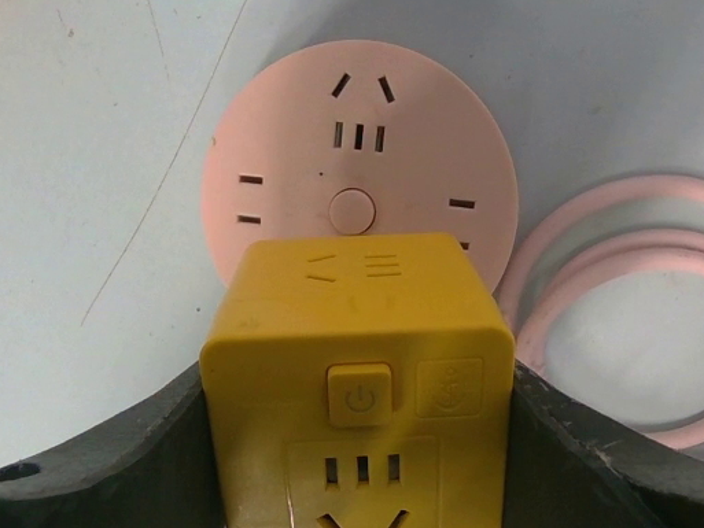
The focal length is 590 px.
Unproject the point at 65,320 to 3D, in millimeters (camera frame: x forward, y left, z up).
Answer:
(248, 120, -24)

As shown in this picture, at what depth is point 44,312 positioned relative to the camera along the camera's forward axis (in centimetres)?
24.9

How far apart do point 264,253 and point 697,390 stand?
165 mm

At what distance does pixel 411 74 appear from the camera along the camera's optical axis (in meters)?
0.18

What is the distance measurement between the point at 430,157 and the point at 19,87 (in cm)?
16.2

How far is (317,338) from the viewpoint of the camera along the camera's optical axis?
0.350 ft

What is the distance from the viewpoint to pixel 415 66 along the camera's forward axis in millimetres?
175

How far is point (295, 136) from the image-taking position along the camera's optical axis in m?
0.19

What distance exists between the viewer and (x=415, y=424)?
110 mm

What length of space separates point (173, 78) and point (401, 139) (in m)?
0.09

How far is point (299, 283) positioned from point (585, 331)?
12.6 cm

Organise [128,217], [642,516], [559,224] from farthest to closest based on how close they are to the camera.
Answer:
[128,217] > [559,224] > [642,516]

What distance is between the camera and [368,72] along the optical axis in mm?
178

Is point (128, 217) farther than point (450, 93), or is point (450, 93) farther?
point (128, 217)

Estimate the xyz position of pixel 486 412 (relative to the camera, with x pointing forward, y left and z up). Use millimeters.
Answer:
(110, -26, -28)

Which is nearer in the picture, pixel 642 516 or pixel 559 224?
pixel 642 516

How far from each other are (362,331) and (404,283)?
0.081 feet

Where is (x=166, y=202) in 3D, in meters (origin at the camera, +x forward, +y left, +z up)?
(0.229, 0.071, 0.023)

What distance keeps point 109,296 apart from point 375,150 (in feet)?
0.43

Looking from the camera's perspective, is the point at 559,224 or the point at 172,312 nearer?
the point at 559,224

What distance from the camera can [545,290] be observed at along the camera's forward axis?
20.7cm

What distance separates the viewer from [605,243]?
0.658 feet

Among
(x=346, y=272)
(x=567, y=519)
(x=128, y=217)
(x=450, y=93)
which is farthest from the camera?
(x=128, y=217)
